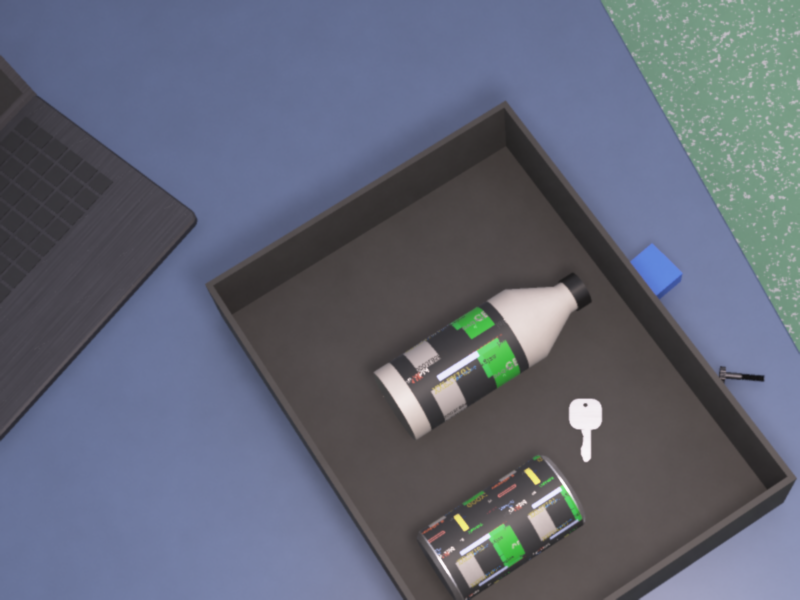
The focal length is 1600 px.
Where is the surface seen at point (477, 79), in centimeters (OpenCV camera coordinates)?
(7.1, -20.1, 146.5)

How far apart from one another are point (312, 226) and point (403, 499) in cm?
24.0

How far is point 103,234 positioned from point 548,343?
1.350 feet

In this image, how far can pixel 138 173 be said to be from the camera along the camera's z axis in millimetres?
1445

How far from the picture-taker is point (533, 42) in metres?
1.475

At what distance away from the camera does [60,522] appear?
1.343 metres

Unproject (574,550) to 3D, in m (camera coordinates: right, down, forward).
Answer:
(0.141, 0.202, 1.296)

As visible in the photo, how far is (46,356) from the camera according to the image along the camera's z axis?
138.7 centimetres

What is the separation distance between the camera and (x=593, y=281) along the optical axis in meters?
1.380

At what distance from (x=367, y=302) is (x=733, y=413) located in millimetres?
329

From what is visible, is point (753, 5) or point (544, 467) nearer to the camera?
point (544, 467)

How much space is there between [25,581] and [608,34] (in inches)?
27.80

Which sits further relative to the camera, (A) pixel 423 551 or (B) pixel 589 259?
(B) pixel 589 259

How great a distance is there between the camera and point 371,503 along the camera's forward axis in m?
1.324

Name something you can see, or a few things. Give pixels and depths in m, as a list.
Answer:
- can (501,528): 1.241 m
- bolt (738,376): 1.331 m

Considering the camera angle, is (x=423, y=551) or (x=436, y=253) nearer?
(x=423, y=551)

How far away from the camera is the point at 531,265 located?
1390mm

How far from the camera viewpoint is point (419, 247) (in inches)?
55.32
